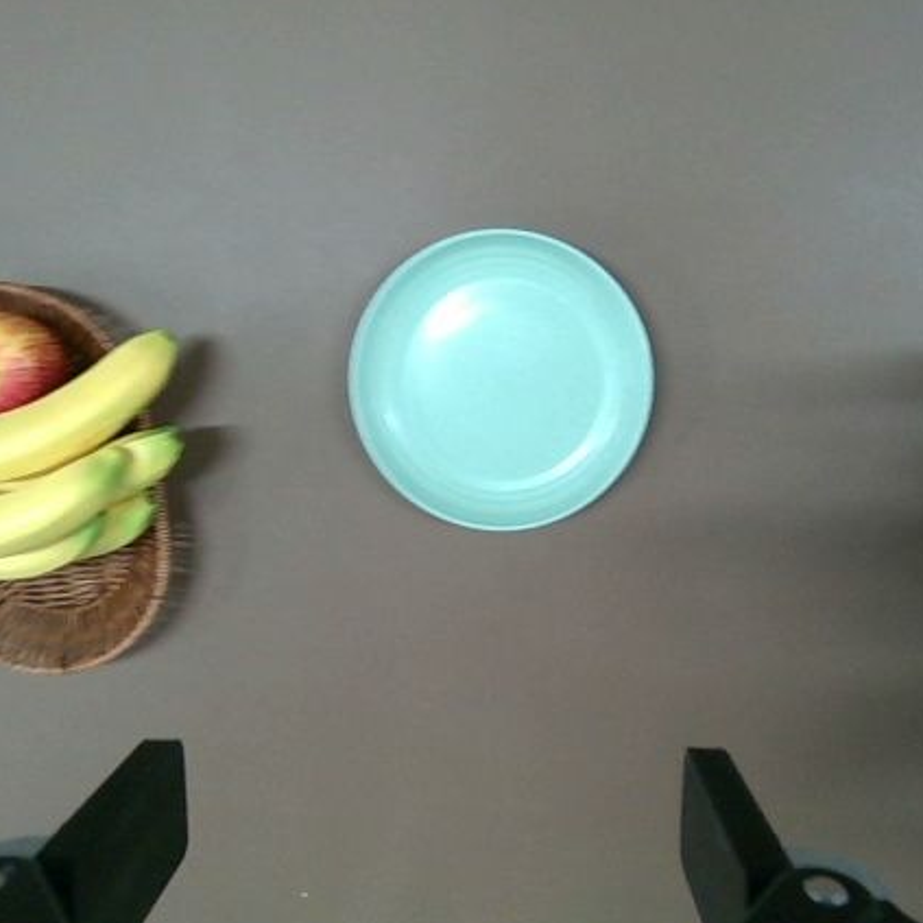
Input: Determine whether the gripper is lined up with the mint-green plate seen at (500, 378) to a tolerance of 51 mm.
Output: no
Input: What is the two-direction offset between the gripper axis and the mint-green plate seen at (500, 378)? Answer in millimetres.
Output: right by 17 mm; up by 92 mm
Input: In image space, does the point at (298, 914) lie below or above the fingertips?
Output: below
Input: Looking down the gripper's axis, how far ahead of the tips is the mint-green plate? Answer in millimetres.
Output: around 422 mm
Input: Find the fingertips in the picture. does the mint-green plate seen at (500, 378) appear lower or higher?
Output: higher
